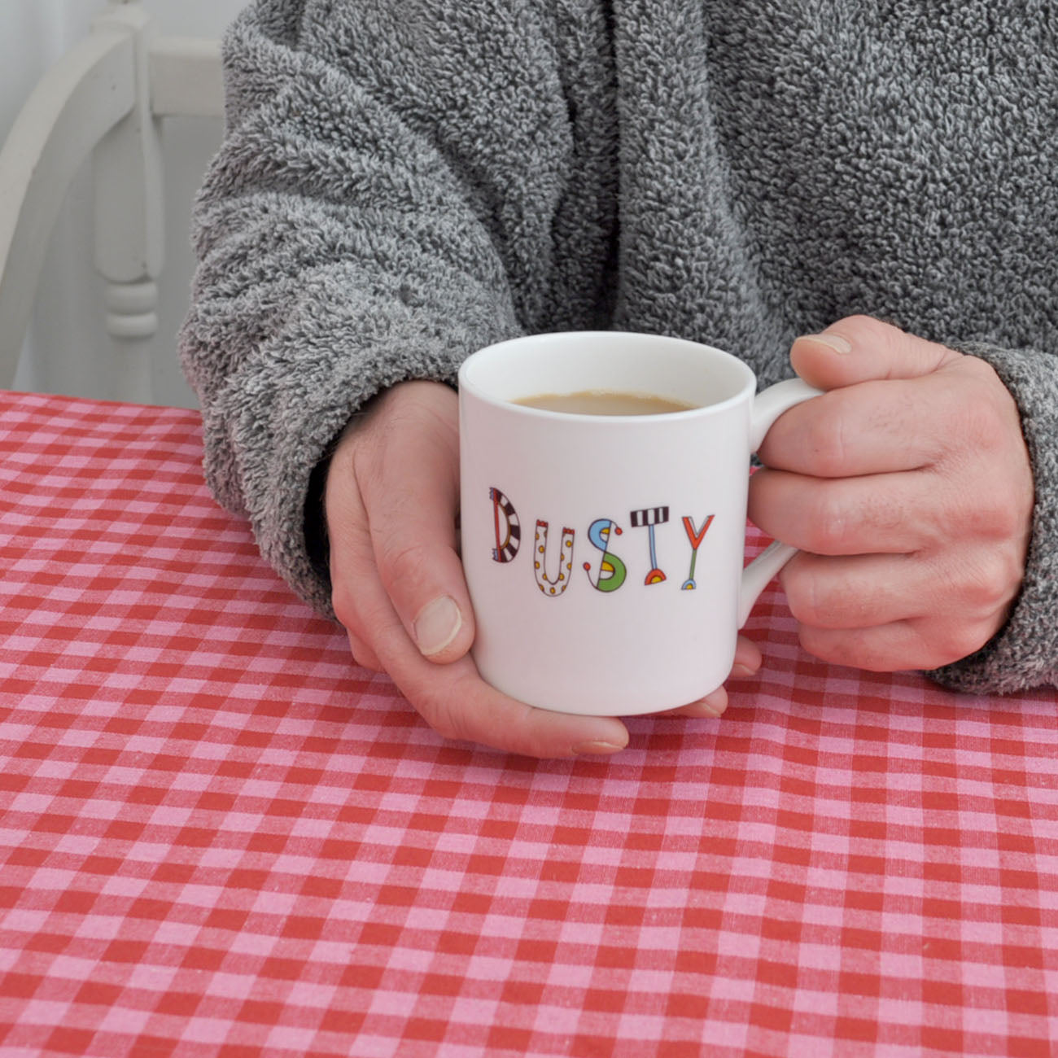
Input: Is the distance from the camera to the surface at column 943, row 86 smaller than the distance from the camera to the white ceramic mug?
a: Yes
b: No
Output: b
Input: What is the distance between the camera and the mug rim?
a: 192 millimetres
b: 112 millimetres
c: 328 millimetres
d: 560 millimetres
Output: d
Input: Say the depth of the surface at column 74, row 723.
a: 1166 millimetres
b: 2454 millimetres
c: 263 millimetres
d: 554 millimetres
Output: d
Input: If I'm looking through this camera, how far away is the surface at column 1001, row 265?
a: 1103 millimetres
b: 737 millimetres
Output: b
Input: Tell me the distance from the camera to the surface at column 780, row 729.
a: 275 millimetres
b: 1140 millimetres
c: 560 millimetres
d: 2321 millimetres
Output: c
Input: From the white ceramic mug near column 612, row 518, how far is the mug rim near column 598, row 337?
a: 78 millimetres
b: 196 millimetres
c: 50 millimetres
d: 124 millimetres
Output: a
